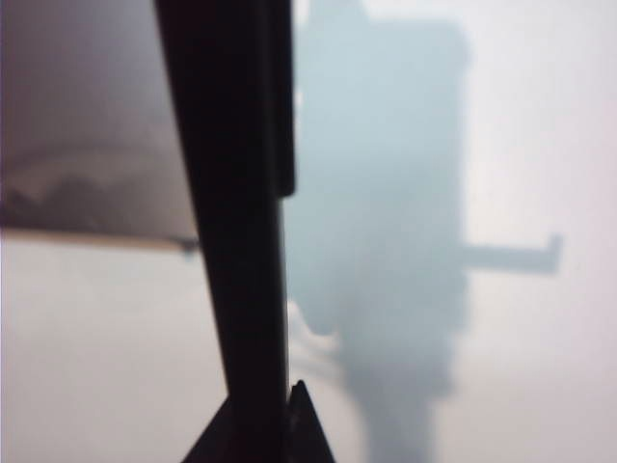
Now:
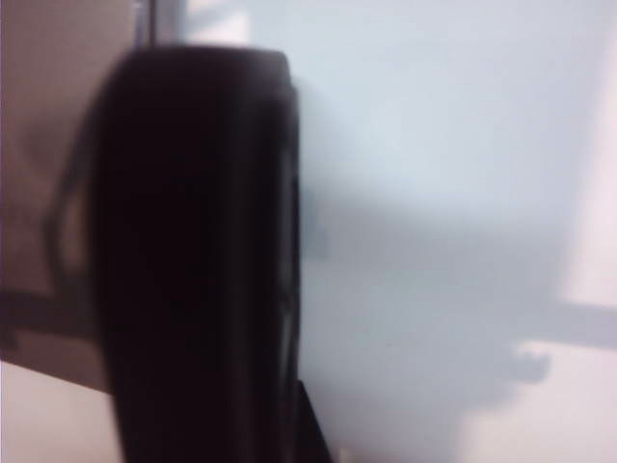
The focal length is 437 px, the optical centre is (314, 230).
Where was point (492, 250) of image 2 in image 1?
[358, 139]
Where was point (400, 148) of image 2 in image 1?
[305, 100]
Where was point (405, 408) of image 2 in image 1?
[343, 245]
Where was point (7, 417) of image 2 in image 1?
[115, 323]
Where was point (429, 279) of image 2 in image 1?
[335, 162]
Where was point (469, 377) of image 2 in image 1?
[370, 214]
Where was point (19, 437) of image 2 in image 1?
[122, 338]
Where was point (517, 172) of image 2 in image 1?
[357, 99]
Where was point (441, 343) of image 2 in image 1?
[350, 198]
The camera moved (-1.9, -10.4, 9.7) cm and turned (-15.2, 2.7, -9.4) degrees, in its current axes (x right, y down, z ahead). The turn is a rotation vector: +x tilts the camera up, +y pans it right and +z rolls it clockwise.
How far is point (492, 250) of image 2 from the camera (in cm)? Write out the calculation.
In image 1: (358, 139)
Lens distortion: small
Corrected for the turn = (358, 139) rotated by (15.2, -2.7, 9.4) degrees = (366, 17)
Parallax in y = 17 - 250 = -233 px
Pixels from centre = 17 - 230 = -213 px
Depth = (focal length * move down - pixels from centre * move ahead) / parallax = (437 * (-10.4) - (-213) * 9.7) / (-233) = (-4544.8 - (-2066.1)) / (-233) = -2478.7 / (-233) = 10.6 cm
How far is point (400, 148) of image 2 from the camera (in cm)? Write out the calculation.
In image 1: (305, 100)
Lens distortion: small
Corrected for the turn = (305, 100) rotated by (15.2, -2.7, 9.4) degrees = (316, -42)
Parallax in y = -42 - 148 = -190 px
Pixels from centre = -42 - 230 = -272 px
Depth = (focal length * move down - pixels from centre * move ahead) / parallax = (437 * (-10.4) - (-272) * 9.7) / (-190) = (-4544.8 - (-2638.4)) / (-190) = -1906.4 / (-190) = 10.0 cm
